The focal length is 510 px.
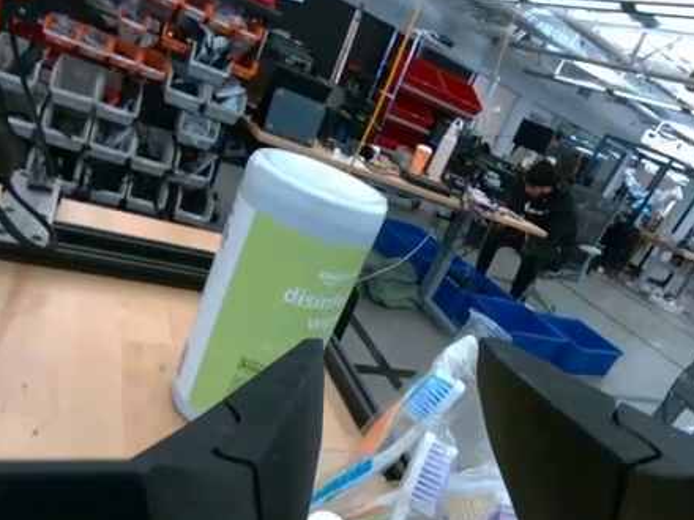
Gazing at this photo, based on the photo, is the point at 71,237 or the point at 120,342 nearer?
the point at 120,342

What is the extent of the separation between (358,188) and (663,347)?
16.227 feet

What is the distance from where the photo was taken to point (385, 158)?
279.5cm

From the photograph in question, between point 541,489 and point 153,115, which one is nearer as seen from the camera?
point 541,489

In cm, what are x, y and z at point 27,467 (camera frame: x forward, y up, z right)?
(3.5, -1.4, -2.2)

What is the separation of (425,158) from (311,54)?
7.509 ft

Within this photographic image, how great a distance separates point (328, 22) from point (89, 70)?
3184mm

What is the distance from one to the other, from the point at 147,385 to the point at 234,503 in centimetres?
40.2

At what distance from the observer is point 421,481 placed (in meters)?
0.213

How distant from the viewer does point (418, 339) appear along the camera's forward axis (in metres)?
2.821

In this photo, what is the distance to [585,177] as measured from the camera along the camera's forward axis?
522.5 cm

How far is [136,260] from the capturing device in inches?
21.76

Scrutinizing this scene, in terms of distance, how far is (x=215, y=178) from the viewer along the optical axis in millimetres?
2281

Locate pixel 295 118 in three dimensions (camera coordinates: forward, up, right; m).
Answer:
(2.119, 0.583, -0.211)

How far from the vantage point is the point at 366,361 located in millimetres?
2381

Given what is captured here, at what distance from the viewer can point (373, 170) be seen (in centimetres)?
236.7

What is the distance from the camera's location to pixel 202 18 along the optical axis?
73.69 inches

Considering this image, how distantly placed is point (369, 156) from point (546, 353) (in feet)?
5.316

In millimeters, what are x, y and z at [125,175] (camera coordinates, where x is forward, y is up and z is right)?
(2018, 332, -874)

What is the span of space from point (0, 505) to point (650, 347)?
5001mm

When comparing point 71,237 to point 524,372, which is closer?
point 524,372

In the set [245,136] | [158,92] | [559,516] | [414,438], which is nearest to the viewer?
[559,516]

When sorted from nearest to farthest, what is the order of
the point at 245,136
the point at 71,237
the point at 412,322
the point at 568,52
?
the point at 71,237, the point at 245,136, the point at 412,322, the point at 568,52
